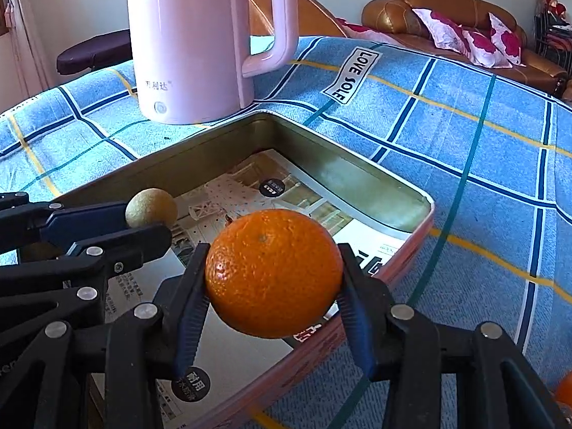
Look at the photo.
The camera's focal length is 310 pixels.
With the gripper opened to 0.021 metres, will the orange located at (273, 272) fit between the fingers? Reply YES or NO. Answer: NO
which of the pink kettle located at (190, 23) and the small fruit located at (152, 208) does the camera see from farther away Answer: My answer is the pink kettle.
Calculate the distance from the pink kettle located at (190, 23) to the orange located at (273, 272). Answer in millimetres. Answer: The distance is about 260 millimetres.
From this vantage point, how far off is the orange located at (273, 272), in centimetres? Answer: Depth: 8.6 centimetres.
